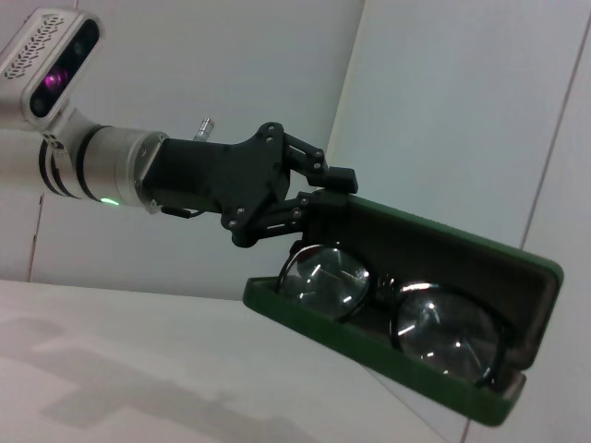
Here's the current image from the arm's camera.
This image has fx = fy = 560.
Would you say the spot at pixel (x=550, y=196) is behind the spot at pixel (x=490, y=26), depth-wise, from the camera's view? no
How far off is the case @ (x=443, y=244) from whoever took this picture? Measure in cm. Number only. 31.2
Tell me the distance between the spot at pixel (x=197, y=282) and the spot at pixel (x=318, y=107). Measure in cm. Number only. 32.3
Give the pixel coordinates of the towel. no towel in this image
